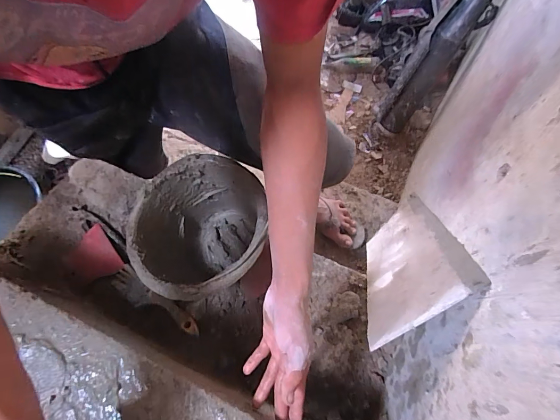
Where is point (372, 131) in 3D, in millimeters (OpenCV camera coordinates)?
(401, -336, 1454)

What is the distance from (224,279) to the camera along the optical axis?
53.3 centimetres

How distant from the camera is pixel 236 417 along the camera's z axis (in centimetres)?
42.5

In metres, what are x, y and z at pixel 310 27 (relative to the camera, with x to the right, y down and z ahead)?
(0.029, -0.178, 0.329)

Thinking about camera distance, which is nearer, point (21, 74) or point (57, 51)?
point (57, 51)

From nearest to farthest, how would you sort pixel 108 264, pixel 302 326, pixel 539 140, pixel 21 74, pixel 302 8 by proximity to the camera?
1. pixel 302 8
2. pixel 302 326
3. pixel 539 140
4. pixel 21 74
5. pixel 108 264

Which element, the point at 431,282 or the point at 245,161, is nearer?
the point at 431,282

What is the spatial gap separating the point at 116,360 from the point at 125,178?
0.480 meters

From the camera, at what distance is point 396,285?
573 millimetres

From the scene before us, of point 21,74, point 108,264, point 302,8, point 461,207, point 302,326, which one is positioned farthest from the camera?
point 108,264

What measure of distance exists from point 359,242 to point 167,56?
68.4cm

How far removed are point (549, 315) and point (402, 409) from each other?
0.309 meters

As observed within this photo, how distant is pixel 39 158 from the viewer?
140.7cm

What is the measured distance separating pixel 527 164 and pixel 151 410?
22.92 inches

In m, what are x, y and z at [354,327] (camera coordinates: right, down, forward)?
(0.146, 0.229, 0.659)

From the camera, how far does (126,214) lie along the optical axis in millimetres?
761

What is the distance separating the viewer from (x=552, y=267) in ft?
1.021

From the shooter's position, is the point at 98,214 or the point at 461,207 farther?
the point at 98,214

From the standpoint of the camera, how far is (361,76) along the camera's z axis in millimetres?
1511

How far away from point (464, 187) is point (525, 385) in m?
0.446

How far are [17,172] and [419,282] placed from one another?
135.9cm

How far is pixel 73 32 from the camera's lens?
0.288 meters

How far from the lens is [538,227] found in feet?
1.179
